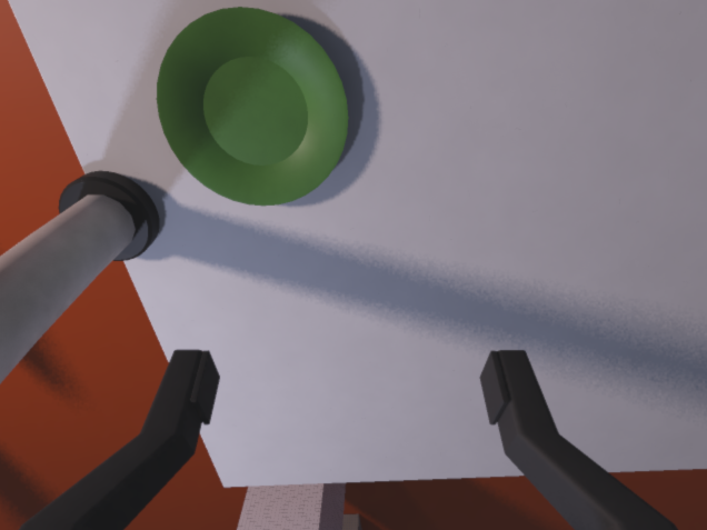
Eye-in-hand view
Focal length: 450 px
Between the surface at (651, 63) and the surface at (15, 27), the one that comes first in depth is the surface at (651, 63).
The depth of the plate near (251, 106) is 38.8 cm.
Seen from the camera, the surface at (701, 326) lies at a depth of 48.8 cm.
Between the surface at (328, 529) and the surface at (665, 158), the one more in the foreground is the surface at (665, 158).
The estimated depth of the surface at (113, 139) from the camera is 41.3 cm.
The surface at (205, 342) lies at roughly 53.2 cm from the camera.
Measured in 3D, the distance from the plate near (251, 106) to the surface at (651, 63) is 33.0 cm.
